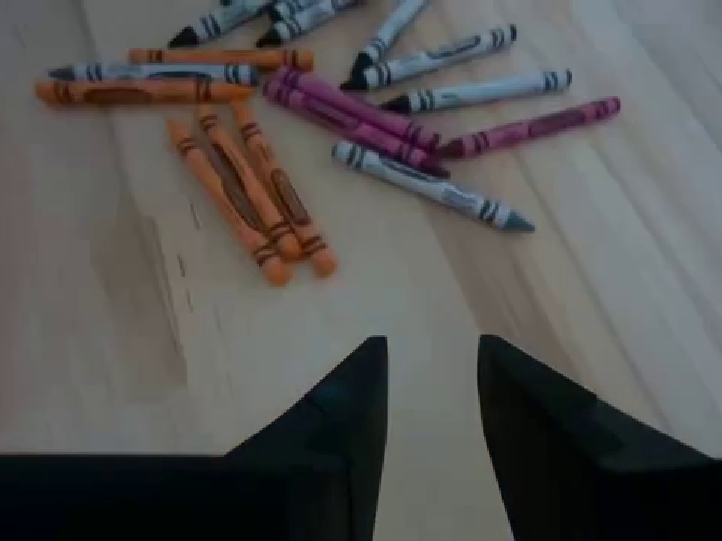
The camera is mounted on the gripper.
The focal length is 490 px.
The distance separating the pink crayon @ [283, 95] from the fingertips is 16 centimetres.
The distance separating the orange crayon @ [230, 200] from the fingertips is 13 centimetres.
